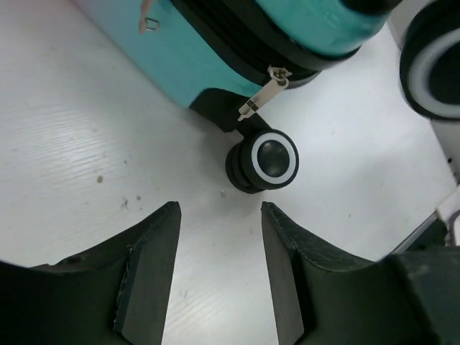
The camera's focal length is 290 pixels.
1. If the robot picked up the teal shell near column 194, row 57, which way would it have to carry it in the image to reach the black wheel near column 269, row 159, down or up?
Down.
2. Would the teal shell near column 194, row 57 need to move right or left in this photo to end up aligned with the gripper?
Right.
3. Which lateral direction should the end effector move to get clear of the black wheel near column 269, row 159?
Left.
